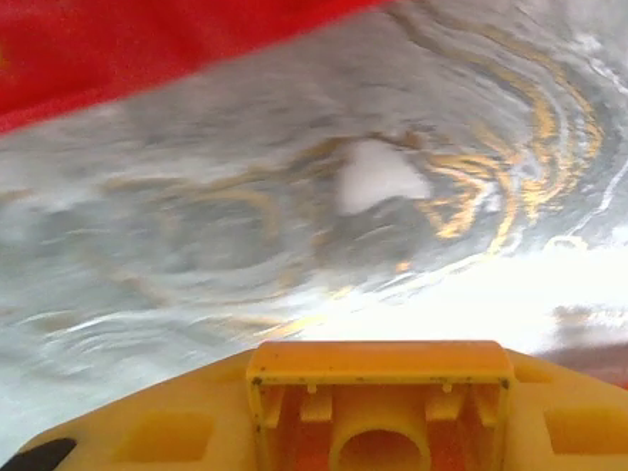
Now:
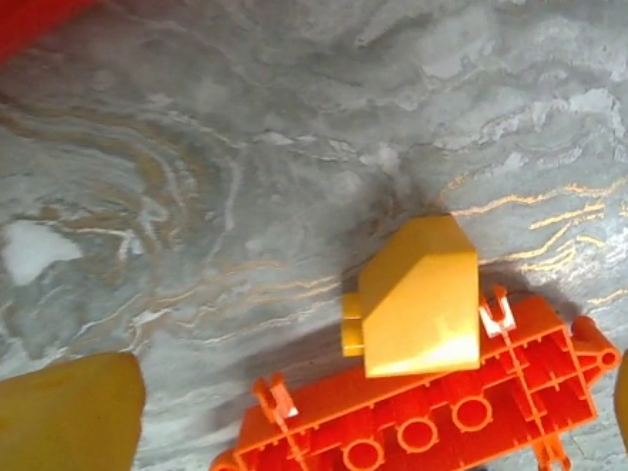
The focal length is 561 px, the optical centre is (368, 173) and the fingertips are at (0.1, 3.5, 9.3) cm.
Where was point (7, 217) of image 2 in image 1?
[361, 132]
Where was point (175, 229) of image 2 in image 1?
[544, 194]
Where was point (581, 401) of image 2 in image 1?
out of view
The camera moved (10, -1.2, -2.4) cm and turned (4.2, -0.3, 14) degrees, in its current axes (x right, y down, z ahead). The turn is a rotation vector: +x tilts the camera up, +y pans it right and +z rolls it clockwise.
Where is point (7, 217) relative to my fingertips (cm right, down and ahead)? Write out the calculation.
Same point in image 1: (361, 132)
Lens distortion: small
Corrected for the turn = (361, 132) rotated by (-4.2, 0.3, -14) degrees = (359, 175)
Parallax in x = 359 - 7 = 352 px
Pixels from centre = 359 - 368 = -9 px
Depth = (focal length · move right - pixels from centre · move ahead) / parallax = (561 · 10 - (-9) · (-2.4)) / 352 = (5610 - 21.6) / 352 = 5588.4 / 352 = 15.9 cm
Right of the camera ≈ -10.4 cm
Down from the camera ≈ 1.3 cm
From the fingertips = (right, down, depth) - fingertips = (-10.4, 1.3, 15.9) - (0.1, 3.5, 9.3) = (-10.5, -2.2, 6.6) cm
If I closed now, would that point be between the fingertips? no
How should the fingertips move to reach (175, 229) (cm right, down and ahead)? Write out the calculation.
Same point in image 1: (544, 194)
Lens distortion: small
Corrected for the turn = (544, 194) rotated by (-4.2, 0.3, -14) degrees = (553, 191)
Parallax in x = 553 - 175 = 378 px
Pixels from centre = 553 - 368 = 185 px
Depth = (focal length · move right - pixels from centre · move ahead) / parallax = (561 · 10 - 185 · (-2.4)) / 378 = (5610 - (-444)) / 378 = 6054 / 378 = 16.0 cm
Right of the camera = (x - centre x) · depth / focal length = (175 - 368) · 16.0 / 561 = -5.5 cm
Down from the camera = (y - centre y) · depth / focal length = (229 - 173) · 16.0 / 561 = 1.6 cm
From the fingertips = (right, down, depth) - fingertips = (-5.5, 1.6, 16.0) - (0.1, 3.5, 9.3) = (-5.6, -1.9, 6.7) cm
If I closed now, would that point be between the fingertips? no
